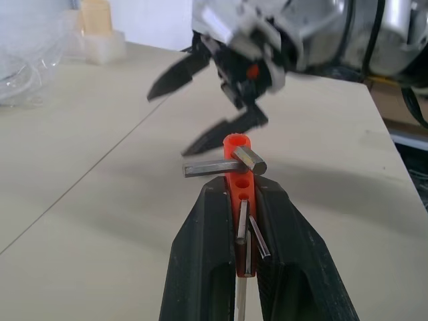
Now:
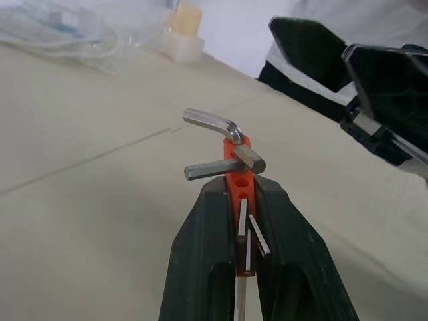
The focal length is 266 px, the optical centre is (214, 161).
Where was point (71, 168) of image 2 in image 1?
[35, 223]
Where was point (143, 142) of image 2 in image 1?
[98, 166]
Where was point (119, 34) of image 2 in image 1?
[29, 59]
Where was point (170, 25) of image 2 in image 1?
[81, 27]
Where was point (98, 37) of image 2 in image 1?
[8, 71]
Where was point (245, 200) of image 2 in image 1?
on the gripper
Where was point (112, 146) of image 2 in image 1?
[68, 183]
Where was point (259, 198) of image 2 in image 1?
on the gripper
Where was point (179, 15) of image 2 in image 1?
[85, 16]
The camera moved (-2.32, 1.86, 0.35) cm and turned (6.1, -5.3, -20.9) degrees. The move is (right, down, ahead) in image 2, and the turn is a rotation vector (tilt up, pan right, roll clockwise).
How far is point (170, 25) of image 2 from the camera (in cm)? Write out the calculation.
Match in image 1: (81, 27)
Lens distortion: small
With the camera's turn undone = (81, 27) rotated by (-6.1, 5.3, 20.9) degrees = (162, 33)
Shift in x = 162 - 170 = -8 px, too small to triangulate
Depth by eye: about 58.3 cm
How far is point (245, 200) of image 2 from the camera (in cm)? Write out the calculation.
Match in image 1: it moves with the camera, so can't triangulate
Depth by eye: about 7.8 cm
